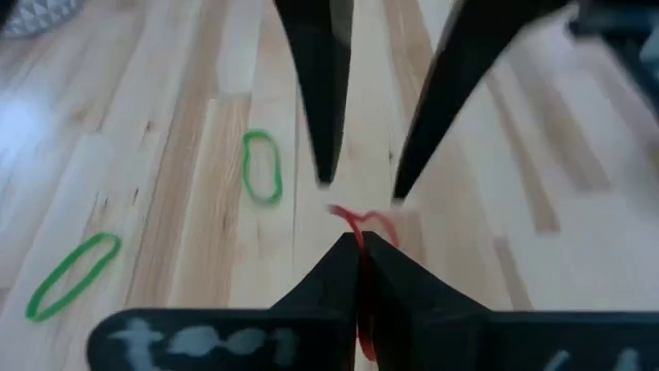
Does the gap between the lens and the spot at pixel [542, 213] exceed 0.4 m? Answer yes or no.
no
Does the gap between the lens and the spot at pixel [266, 157] exceed 0.2 m? Answer yes or no.
yes
Does the gap between the lens and the spot at pixel [29, 271] exceed 0.2 m? Answer yes or no.
yes
